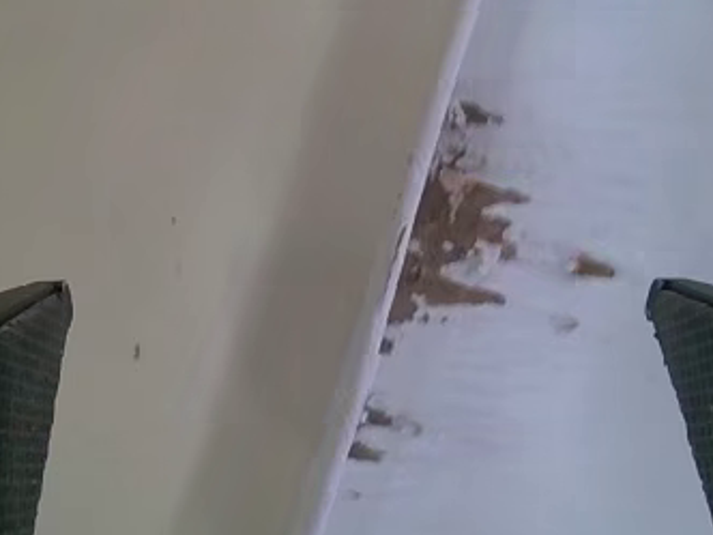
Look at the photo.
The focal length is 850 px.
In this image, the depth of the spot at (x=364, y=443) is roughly 148 millimeters.
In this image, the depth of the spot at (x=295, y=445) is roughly 153 millimeters.
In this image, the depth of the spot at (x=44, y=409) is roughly 93 millimeters.
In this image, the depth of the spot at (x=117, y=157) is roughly 149 millimeters.
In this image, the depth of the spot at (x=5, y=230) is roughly 147 millimeters.
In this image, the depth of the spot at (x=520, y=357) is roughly 153 millimeters.
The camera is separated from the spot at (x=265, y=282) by 153 millimeters.
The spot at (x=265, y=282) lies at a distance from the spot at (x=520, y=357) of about 47 millimeters.
